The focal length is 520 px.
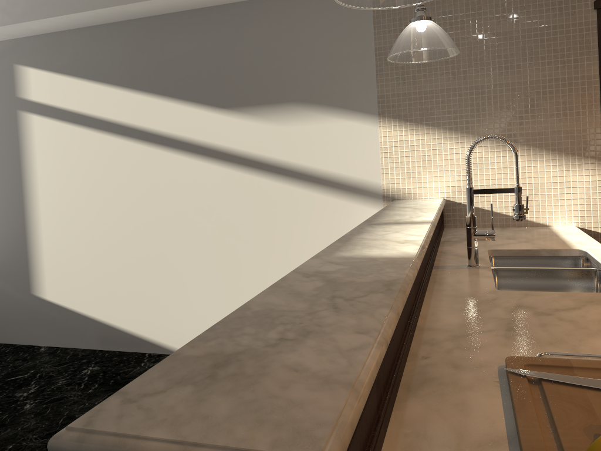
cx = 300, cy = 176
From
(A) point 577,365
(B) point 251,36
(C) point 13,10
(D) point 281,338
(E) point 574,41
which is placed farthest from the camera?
(C) point 13,10

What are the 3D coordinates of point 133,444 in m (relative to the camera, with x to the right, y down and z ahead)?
(-0.18, 0.29, 0.55)

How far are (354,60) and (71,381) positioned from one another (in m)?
2.82

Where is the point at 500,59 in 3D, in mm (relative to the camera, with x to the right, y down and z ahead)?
(1180, -693, 3060)

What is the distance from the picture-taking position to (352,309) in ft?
3.21

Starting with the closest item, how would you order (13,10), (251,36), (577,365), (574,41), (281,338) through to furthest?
(281,338) < (577,365) < (574,41) < (251,36) < (13,10)

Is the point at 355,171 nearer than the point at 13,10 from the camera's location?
Yes

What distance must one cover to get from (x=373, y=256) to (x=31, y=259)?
366 cm

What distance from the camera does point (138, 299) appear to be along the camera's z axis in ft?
12.8

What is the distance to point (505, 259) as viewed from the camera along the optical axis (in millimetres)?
2422

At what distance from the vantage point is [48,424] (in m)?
2.87

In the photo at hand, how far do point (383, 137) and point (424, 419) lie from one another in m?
2.49

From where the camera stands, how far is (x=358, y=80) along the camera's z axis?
3323 millimetres

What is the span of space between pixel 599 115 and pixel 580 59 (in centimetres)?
33

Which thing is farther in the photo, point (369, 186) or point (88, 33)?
point (88, 33)

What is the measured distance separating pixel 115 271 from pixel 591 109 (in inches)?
134

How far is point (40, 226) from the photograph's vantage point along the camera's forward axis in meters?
4.16

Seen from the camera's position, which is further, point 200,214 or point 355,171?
point 200,214

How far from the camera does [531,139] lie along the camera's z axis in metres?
3.03

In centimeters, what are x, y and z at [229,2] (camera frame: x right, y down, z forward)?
(-49, -119, 356)

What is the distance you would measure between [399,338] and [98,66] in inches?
137

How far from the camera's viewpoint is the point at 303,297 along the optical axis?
108 cm

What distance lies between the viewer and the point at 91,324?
4054 millimetres
